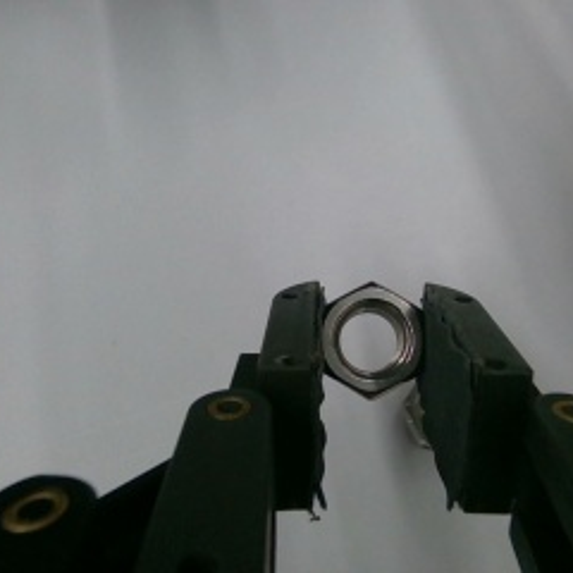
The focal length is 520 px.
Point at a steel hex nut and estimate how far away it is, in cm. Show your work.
Location: (371, 299)
Edges: (372, 282), (372, 397)
Apparent size = 397 - 282 = 115 px
Physical size ≈ 2.2 cm
Distance = focal length · physical size / apparent size = 520 · 2.2 / 115 = 9.9 cm
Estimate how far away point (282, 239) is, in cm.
15.9
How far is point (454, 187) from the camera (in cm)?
15.5
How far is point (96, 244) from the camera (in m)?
0.169
